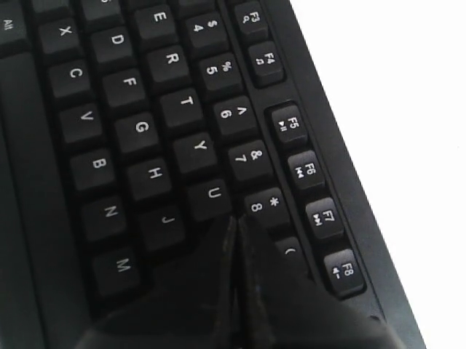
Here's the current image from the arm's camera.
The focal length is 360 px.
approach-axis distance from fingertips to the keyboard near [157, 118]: 3.5 centimetres
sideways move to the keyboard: left: 3.0 centimetres
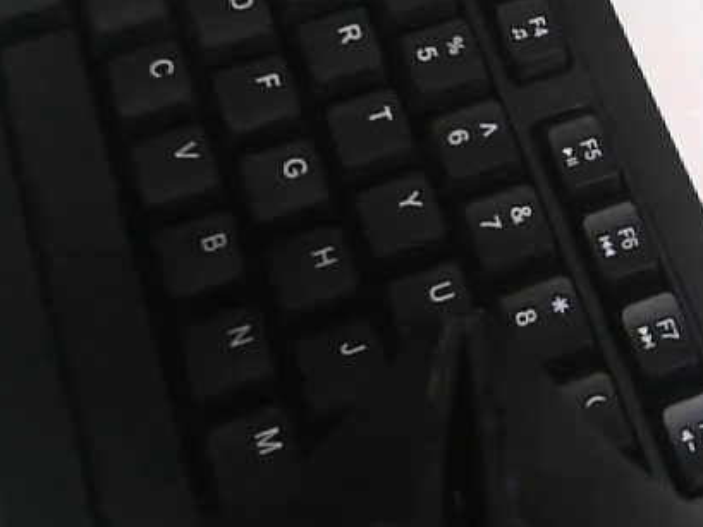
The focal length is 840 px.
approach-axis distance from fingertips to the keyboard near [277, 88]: 6.3 centimetres
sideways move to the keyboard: left: 3.5 centimetres
